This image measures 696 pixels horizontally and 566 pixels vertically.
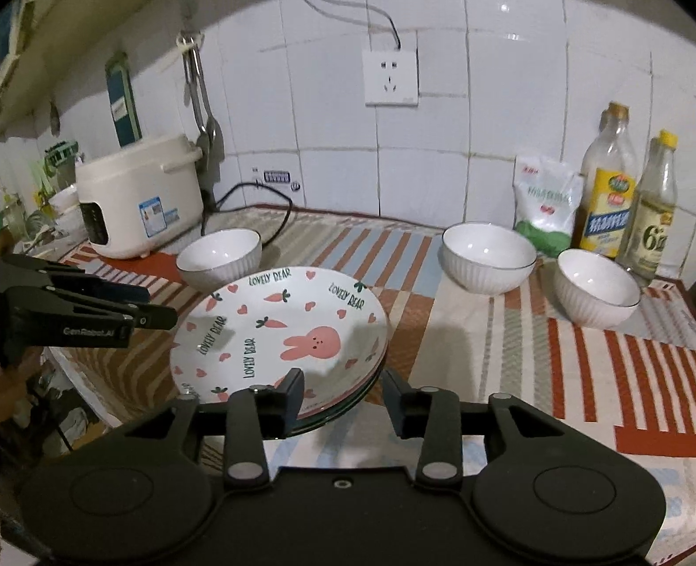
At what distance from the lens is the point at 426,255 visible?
0.407 m

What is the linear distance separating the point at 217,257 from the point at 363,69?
0.332 m

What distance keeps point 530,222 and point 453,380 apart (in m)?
0.254

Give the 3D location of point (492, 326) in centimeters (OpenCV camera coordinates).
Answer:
(14.1, 4.0, 29.6)

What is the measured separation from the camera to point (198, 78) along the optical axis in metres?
0.449

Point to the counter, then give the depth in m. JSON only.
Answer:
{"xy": [479, 349], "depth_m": 0.273}

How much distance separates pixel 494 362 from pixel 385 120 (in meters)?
0.332

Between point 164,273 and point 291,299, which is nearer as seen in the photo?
point 291,299

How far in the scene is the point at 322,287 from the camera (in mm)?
350

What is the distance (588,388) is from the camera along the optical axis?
8.70 inches

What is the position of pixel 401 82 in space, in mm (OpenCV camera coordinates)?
(71, -262, 367)

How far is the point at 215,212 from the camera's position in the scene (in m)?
0.598

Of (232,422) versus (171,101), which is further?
(171,101)

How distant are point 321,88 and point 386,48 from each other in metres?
0.110

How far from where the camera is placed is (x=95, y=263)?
0.527 meters

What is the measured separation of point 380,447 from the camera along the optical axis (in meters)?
0.206

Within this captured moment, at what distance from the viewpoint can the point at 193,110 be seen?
19.16 inches

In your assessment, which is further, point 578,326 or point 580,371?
point 578,326
